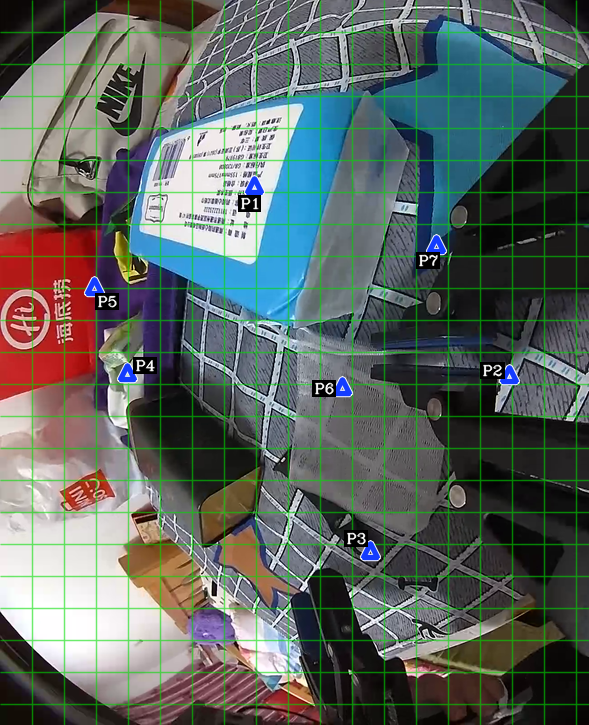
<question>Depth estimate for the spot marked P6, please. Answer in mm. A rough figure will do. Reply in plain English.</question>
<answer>The camera is 144 millimetres from the spot marked P6.</answer>
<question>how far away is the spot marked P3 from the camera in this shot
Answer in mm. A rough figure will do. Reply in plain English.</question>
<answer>Close to 151 millimetres.</answer>
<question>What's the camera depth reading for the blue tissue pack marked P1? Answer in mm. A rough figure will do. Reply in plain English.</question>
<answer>It's about 84 millimetres away.</answer>
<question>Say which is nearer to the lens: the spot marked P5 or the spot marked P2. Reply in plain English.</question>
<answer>Going with the spot marked P2.</answer>
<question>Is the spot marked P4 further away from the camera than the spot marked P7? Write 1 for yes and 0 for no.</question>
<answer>1</answer>
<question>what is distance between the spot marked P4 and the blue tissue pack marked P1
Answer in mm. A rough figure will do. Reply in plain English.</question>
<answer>It's about 242 millimetres.</answer>
